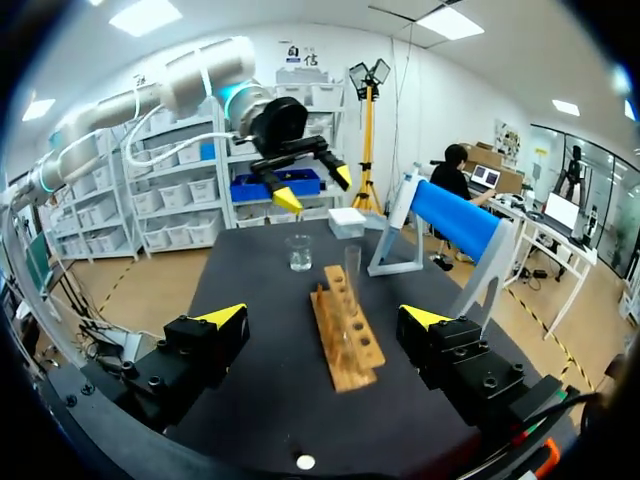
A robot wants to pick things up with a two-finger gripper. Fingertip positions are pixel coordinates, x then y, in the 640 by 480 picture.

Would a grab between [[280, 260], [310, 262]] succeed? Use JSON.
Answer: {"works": false, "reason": "misses"}

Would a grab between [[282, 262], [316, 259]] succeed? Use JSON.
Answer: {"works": false, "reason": "misses"}

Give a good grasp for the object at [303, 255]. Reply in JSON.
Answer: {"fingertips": [[283, 252], [315, 249]]}

